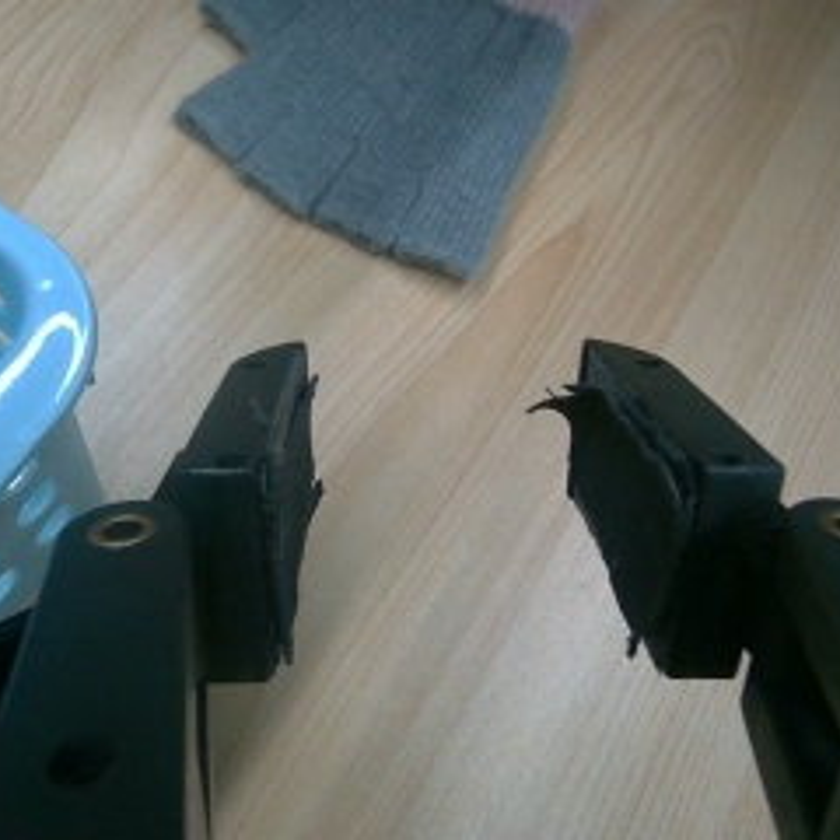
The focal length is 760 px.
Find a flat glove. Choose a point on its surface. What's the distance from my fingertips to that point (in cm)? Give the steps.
Where the fingertips would meet: pixel (460, 433), depth: about 11.2 cm
Flat glove: pixel (386, 106), depth: about 22.5 cm
Ahead = object depth - fingertip depth = 22.5 - 11.2 = 11.3 cm
Right of the fingertips: about -1.2 cm
Down from the fingertips: about -9.5 cm
Total distance = sqrt(ahead^2 + right^2 + down^2) = sqrt(11.3^2 + (-1.2)^2 + (-9.5)^2) = 14.8 cm
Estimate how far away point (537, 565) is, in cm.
18.1
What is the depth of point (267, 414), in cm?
8.9
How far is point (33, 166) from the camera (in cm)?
20.1
